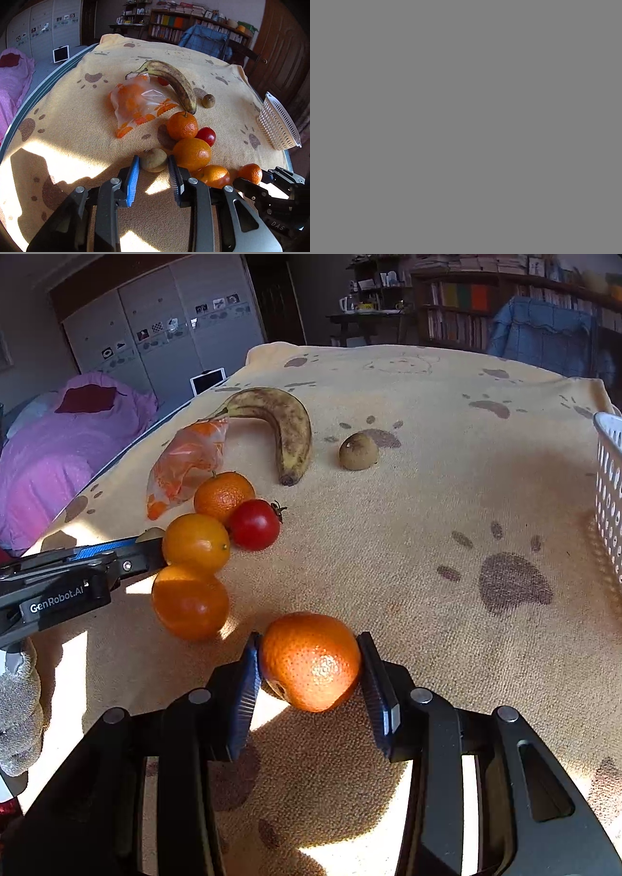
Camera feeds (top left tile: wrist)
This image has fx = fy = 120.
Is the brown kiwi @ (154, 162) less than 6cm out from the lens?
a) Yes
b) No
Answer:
b) No
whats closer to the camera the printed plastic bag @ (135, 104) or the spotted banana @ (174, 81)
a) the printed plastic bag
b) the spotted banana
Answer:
a) the printed plastic bag
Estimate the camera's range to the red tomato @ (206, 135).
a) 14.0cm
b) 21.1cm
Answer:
a) 14.0cm
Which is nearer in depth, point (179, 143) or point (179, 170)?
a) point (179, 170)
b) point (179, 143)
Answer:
a) point (179, 170)
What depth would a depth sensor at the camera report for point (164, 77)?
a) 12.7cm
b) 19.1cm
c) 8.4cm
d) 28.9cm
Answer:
b) 19.1cm
